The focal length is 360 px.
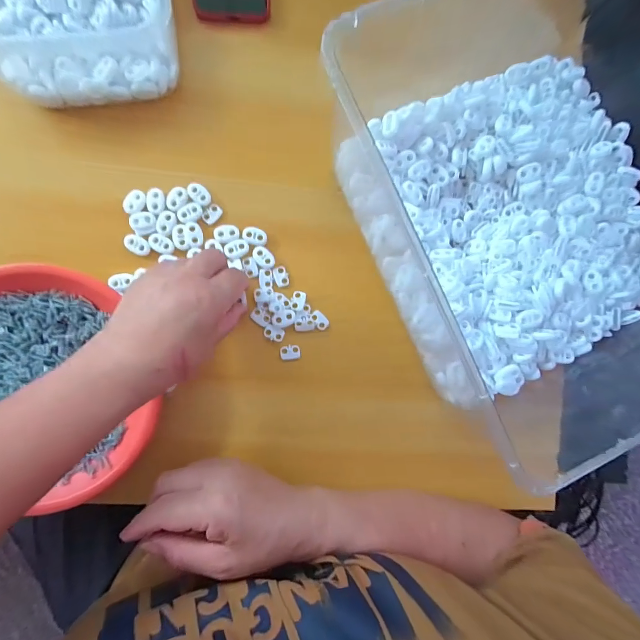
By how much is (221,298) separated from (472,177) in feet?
0.863

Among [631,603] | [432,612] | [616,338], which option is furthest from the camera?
[631,603]

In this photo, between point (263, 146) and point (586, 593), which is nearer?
point (586, 593)

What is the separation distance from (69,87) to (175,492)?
32.7cm

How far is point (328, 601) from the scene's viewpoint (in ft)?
0.732

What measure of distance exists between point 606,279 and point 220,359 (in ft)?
1.199

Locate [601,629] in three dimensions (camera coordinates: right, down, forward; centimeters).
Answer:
(17.3, 19.1, 22.3)

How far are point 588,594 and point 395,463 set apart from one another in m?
0.150

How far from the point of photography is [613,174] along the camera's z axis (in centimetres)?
34.3

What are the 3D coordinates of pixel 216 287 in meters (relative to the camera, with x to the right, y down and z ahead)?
(-0.074, -0.023, 0.260)

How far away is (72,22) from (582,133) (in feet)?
1.492

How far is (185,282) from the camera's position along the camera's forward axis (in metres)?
0.253

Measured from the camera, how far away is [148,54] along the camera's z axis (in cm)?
30.6

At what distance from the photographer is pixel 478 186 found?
347 mm

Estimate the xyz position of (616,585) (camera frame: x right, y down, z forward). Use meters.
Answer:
(0.811, 0.726, 0.991)

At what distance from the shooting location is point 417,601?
0.224 metres

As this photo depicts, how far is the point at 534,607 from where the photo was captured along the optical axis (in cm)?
24.0

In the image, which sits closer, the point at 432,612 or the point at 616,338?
the point at 432,612

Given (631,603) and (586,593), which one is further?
(631,603)

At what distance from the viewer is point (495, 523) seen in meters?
0.327

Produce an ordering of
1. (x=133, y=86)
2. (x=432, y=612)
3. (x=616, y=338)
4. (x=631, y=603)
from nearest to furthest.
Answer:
(x=432, y=612) → (x=133, y=86) → (x=616, y=338) → (x=631, y=603)

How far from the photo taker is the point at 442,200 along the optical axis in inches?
13.48

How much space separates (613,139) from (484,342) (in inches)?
9.30
